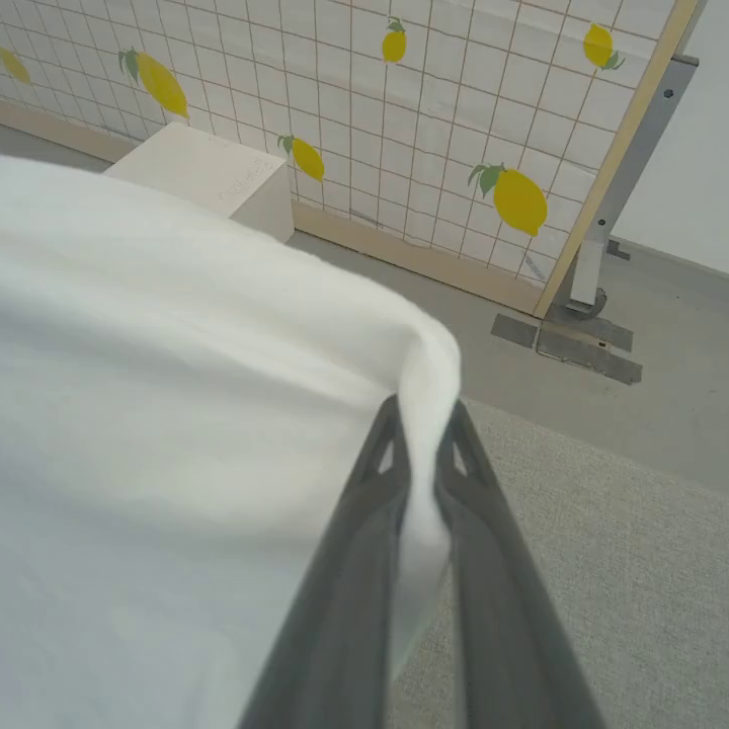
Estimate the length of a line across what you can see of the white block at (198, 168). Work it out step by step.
Physical span ≈ 25.1 cm
Opposite edges: (140, 146), (290, 203)
Apparent span = √((290 − 140)² + (203 − 146)²) = 160 px
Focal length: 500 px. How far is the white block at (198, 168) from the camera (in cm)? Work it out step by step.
Distance from the camera = focal length × physical span / apparent span = 500 × 25.1 / 160 = 78.4 cm
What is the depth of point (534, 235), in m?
0.720
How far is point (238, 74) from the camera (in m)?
0.714
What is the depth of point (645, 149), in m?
0.730
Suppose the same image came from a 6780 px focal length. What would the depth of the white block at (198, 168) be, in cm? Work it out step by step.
Distance from the camera = focal length × physical span / apparent span = 6780 × 25.1 / 160 = 1063.6 cm
